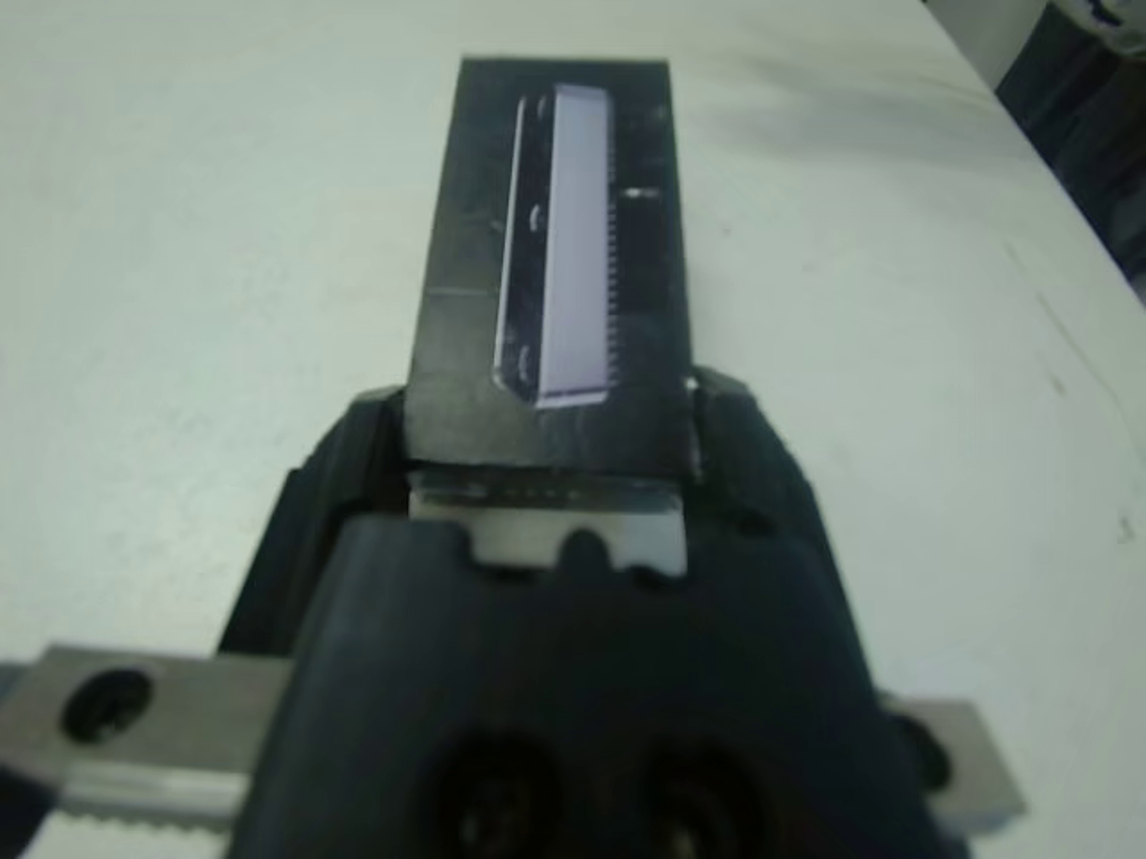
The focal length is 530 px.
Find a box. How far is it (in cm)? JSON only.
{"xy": [550, 367], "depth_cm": 10.3}
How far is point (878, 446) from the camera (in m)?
0.143
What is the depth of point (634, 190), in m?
0.123
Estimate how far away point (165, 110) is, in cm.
18.6
